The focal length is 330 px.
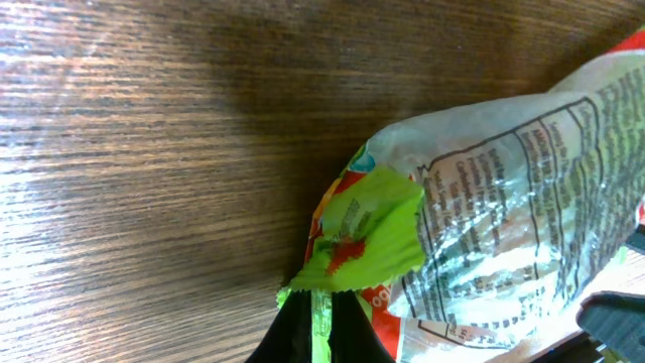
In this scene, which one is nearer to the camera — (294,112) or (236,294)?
(294,112)

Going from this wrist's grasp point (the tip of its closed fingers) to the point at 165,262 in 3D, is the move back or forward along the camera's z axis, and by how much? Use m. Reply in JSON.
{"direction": "back", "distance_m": 0.022}

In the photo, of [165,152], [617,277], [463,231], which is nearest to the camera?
[165,152]

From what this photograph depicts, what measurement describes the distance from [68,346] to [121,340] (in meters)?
0.010

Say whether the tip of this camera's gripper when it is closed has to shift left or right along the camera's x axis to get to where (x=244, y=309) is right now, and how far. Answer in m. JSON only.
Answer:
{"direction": "left", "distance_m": 0.022}

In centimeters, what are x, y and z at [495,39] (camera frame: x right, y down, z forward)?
(4.3, -3.5, 8.0)

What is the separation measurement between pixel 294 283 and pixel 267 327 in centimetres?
3.3

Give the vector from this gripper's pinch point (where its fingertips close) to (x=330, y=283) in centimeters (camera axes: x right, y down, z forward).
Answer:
(0.2, -1.0, -1.9)

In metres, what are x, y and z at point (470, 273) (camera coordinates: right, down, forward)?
(0.038, 0.024, 0.085)

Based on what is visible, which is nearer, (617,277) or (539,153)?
(539,153)

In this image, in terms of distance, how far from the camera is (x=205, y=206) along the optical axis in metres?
0.070

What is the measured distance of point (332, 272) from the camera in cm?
7.6

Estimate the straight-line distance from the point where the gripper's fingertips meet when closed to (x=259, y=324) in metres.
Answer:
0.022

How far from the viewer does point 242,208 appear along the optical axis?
75mm

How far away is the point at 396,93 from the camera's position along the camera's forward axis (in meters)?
0.076

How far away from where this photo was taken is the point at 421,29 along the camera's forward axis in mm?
70

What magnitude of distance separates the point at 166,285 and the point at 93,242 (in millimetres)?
20

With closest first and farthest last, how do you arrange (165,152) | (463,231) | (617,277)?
(165,152) < (463,231) < (617,277)

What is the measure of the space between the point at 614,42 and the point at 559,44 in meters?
0.028

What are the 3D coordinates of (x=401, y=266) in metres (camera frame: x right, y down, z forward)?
(0.018, 0.020, 0.077)

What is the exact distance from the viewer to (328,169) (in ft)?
0.261

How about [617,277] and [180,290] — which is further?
[617,277]

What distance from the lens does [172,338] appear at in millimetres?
88

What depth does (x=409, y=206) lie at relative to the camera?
7.6 centimetres

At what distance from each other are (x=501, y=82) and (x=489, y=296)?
0.059 meters

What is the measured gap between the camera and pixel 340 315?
0.072 meters

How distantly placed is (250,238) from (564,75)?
10.6cm
